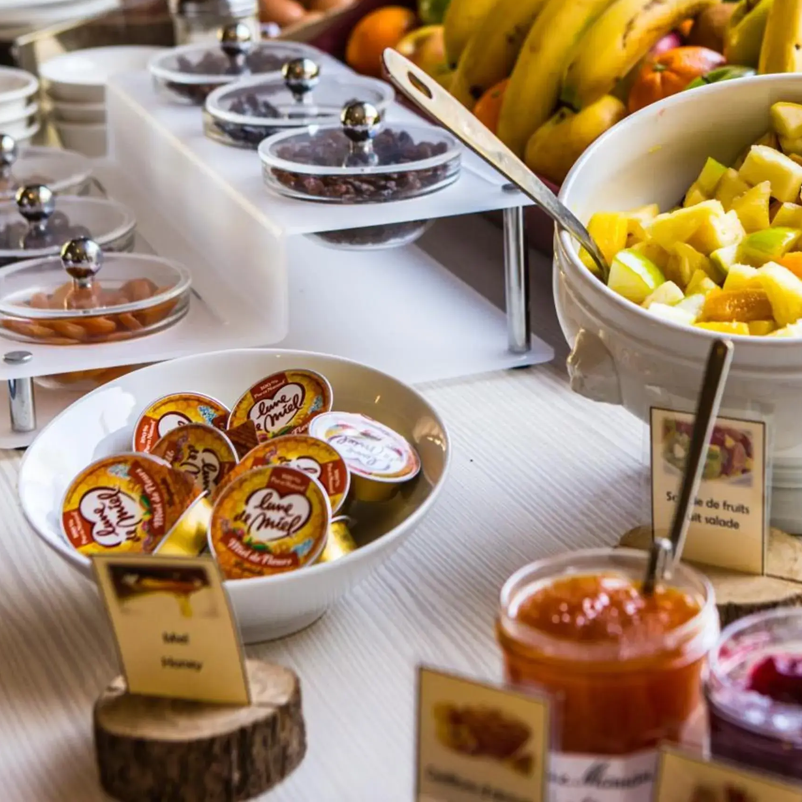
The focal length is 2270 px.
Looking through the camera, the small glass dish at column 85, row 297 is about 141.6 cm away.
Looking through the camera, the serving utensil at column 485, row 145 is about 119.5 cm away.
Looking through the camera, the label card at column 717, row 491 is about 113.7 cm away.
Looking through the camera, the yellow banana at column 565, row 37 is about 153.7 cm away.
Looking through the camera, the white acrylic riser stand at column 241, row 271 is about 147.9 cm away.
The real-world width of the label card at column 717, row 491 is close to 6.2 cm.
